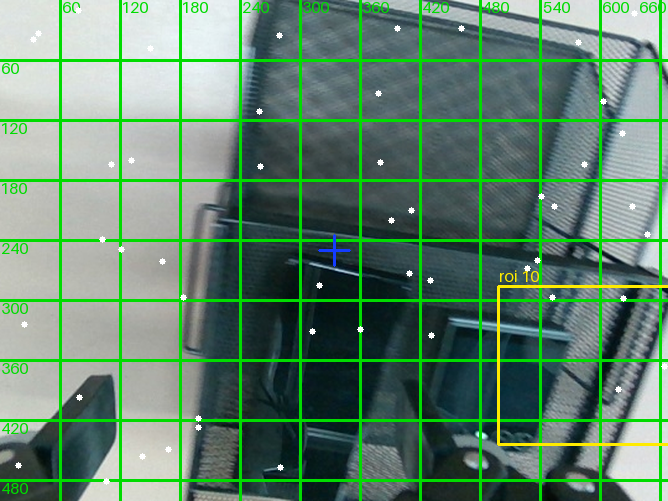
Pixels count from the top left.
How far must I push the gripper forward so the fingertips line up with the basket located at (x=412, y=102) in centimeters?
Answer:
22.5 centimetres.
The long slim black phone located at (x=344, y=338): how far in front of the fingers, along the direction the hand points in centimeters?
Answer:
10.5 centimetres.
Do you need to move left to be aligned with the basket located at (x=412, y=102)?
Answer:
No.
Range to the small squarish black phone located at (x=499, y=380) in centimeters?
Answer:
27.8 centimetres.
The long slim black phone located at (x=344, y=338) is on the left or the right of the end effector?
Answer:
Right.
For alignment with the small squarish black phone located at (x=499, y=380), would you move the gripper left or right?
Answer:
Right.
